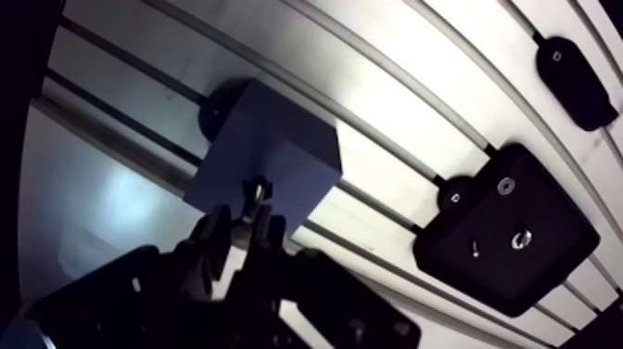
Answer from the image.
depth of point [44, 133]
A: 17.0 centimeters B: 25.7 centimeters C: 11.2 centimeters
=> B
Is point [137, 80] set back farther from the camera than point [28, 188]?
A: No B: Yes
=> A
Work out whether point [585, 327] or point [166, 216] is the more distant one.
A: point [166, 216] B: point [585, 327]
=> B
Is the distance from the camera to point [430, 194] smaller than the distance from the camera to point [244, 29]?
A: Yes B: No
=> B
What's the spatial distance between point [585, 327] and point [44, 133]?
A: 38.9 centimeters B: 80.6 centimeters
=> B
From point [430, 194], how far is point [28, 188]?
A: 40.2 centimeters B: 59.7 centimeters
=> A
